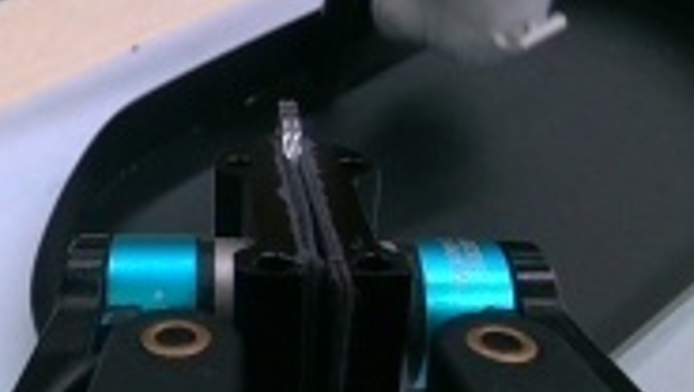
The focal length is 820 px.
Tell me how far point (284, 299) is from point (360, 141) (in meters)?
0.232

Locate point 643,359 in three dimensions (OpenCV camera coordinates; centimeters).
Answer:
(8.9, 5.0, 27.1)

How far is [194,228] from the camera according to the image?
0.906 feet

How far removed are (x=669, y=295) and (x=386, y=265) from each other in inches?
7.81

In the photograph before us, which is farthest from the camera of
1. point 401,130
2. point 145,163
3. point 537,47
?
point 537,47

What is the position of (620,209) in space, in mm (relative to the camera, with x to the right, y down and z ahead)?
(93, 4, 305)

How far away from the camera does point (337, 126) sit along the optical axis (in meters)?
0.315

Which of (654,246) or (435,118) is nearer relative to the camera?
(654,246)

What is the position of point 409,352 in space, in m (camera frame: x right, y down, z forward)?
(0.006, 0.015, 0.083)

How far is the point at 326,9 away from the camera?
29.2 cm

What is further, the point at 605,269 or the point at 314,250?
the point at 605,269

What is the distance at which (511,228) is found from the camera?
295 mm

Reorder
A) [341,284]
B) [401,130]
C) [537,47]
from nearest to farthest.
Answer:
[341,284] < [401,130] < [537,47]

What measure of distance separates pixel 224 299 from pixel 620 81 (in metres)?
0.292

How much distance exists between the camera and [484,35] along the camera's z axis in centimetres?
26.7

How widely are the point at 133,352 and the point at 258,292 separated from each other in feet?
0.053

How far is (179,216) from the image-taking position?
27.8cm

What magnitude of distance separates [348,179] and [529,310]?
2.8 cm

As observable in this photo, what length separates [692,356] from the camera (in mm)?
274

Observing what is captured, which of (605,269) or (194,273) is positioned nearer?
(194,273)

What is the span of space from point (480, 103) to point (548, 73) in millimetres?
34

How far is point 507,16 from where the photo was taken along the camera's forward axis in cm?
26.4

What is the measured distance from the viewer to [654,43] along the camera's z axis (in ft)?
1.184
